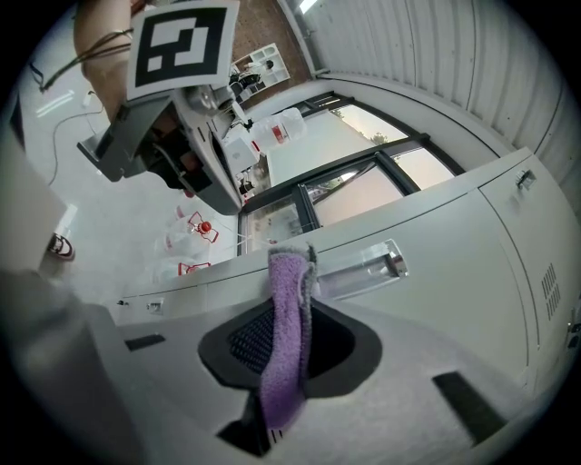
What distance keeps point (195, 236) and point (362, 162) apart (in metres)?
1.439

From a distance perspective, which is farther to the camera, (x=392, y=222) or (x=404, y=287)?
(x=392, y=222)

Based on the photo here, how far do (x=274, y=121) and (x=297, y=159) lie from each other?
26.02 inches

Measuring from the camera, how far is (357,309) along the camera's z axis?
117mm

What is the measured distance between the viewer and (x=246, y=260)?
188 mm

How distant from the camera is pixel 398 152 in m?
1.028

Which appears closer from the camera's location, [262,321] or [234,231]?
[262,321]

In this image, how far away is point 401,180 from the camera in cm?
85.7

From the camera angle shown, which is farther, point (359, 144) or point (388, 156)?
point (359, 144)

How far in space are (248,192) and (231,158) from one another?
0.413m

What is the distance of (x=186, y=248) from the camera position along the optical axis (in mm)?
708

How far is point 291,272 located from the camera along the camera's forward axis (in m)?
0.094

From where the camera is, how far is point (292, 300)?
8.2cm

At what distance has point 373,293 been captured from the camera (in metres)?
0.114

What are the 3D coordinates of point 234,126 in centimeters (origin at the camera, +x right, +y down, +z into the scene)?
(-120.0, -213.7, 236.3)

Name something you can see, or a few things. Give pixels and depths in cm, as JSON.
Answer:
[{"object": "cloth", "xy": [288, 336], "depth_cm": 7.0}, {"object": "handle", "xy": [363, 267], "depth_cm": 12.9}]

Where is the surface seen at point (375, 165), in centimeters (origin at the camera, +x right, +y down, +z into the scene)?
(77.7, -58.3, 109.4)

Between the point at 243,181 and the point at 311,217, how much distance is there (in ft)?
3.032
